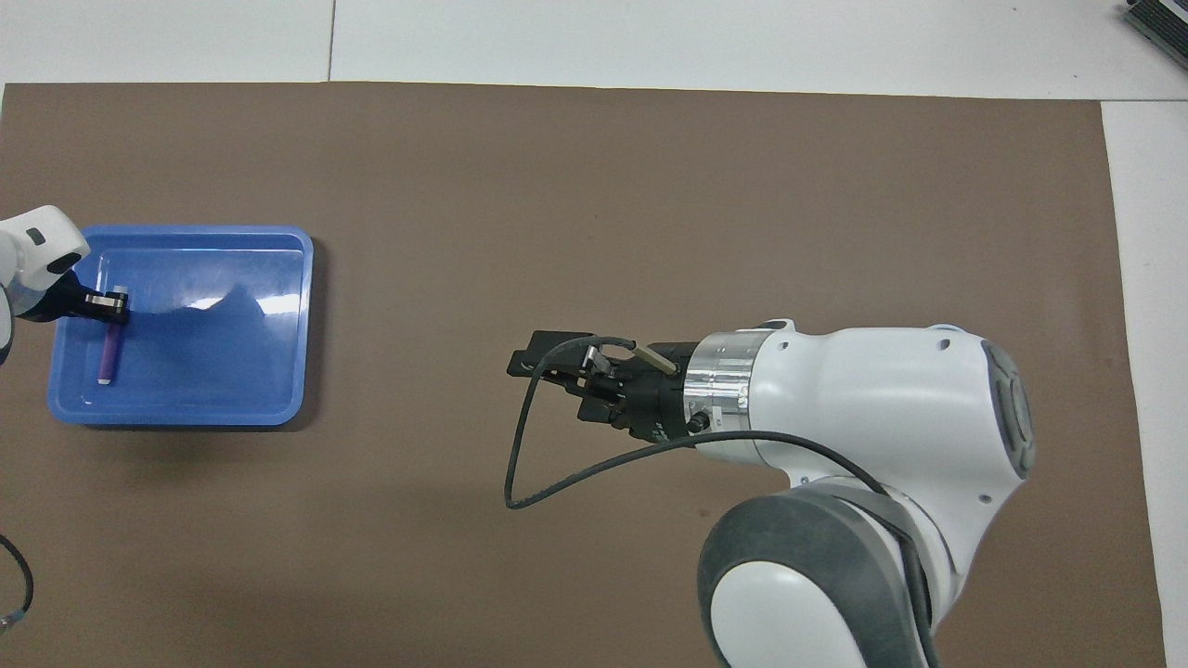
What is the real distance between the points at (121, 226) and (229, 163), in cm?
16.8
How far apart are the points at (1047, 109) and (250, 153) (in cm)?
116.1
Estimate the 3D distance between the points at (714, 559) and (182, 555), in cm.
80.4
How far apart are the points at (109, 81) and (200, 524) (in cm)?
66.0
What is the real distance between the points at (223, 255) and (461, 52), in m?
0.448
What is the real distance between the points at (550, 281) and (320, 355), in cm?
32.8
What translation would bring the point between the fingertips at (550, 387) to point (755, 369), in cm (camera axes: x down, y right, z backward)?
-2.5, 13.6, 17.0
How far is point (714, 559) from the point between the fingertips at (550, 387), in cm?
27.3
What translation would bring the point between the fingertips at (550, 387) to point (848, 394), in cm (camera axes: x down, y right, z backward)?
-1.4, 17.4, 21.6
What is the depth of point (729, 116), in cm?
93.3
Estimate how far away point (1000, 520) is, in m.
0.853
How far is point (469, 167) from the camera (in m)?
0.919
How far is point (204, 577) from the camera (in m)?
0.820
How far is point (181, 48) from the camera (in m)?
0.939
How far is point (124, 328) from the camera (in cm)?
86.9
